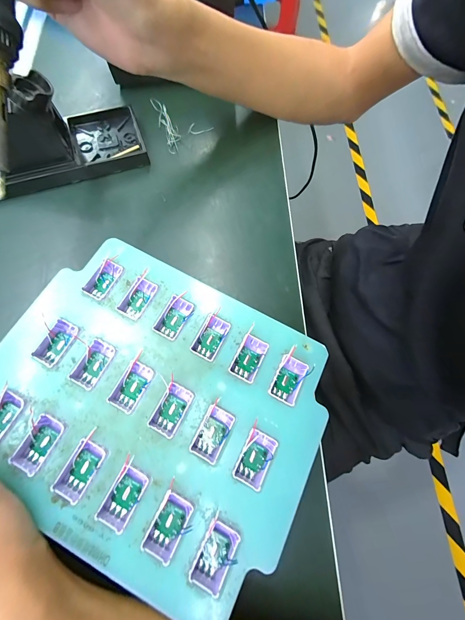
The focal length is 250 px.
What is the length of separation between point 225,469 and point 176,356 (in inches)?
3.12

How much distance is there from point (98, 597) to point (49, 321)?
0.168 m

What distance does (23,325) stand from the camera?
18.6 cm

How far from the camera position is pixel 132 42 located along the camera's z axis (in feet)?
0.527

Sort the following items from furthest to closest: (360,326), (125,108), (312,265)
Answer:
(312,265), (360,326), (125,108)

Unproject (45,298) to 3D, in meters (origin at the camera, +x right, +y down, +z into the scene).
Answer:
(-0.143, -0.010, 0.193)

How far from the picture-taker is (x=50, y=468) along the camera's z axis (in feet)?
0.547

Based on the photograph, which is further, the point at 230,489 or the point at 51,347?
the point at 51,347

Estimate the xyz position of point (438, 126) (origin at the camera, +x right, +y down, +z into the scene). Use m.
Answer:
(0.463, -0.416, 0.542)

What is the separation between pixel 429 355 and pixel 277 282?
18.4 cm

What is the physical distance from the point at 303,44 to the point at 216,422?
0.366 meters

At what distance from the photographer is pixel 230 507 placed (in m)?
0.168

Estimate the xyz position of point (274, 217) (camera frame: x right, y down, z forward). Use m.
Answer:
(0.043, -0.098, 0.257)

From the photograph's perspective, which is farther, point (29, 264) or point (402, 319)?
point (402, 319)

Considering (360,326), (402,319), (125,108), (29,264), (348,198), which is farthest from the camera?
(348,198)

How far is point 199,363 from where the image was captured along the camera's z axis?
0.188 meters

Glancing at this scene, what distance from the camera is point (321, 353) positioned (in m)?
0.194

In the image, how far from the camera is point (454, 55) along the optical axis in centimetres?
21.2

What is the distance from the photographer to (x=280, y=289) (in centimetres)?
23.4

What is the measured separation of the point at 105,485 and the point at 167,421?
49mm

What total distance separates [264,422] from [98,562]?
12.2 centimetres

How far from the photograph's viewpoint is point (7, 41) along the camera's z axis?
4.56 inches

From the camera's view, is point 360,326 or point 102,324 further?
point 360,326
